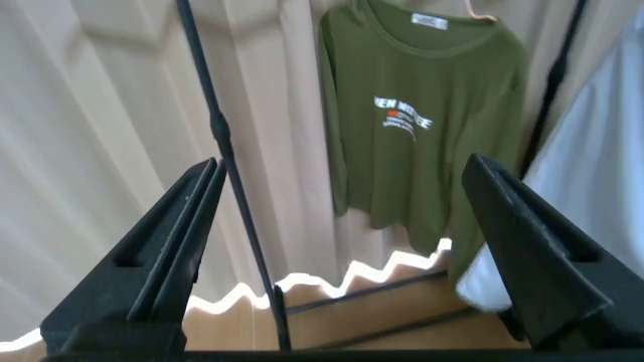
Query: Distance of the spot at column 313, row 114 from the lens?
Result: 77.2 centimetres.
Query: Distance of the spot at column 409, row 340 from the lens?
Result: 109.3 centimetres.
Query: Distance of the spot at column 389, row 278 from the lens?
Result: 126.4 centimetres.
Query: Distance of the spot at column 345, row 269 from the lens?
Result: 120.5 centimetres.
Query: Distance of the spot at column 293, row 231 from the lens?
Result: 113.7 centimetres.
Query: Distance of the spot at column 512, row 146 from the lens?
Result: 54.2 centimetres.
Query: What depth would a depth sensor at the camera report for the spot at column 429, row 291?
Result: 121.8 centimetres.
